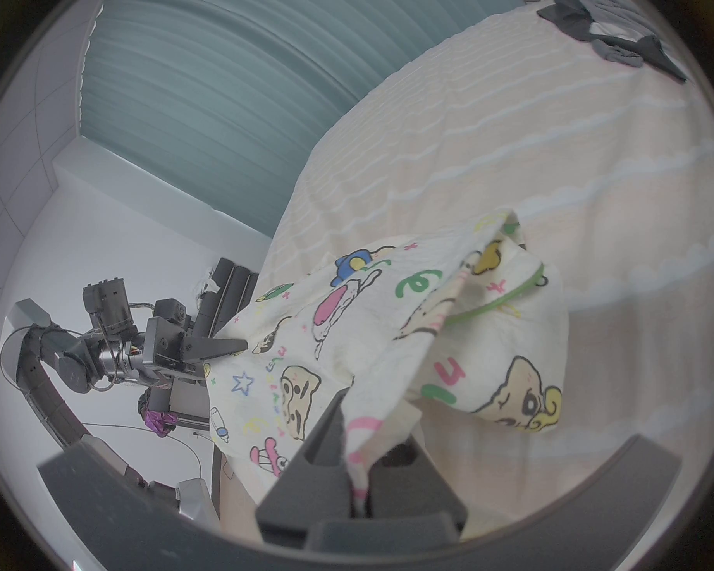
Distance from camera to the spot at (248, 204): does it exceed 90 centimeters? yes
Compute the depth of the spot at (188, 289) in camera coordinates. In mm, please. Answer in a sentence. The camera sees the spot at (188, 289) at a depth of 1553 millimeters.
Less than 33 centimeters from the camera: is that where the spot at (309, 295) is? yes
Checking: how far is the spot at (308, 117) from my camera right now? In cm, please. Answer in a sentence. The depth of the spot at (308, 117) is 105.8 centimeters.
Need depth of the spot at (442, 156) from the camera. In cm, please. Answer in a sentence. In this image, the depth of the spot at (442, 156) is roughly 20.4 centimeters.
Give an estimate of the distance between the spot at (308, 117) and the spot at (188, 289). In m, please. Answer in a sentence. The direct distance between the spot at (308, 117) and the spot at (188, 289) works out to 1.791 meters.
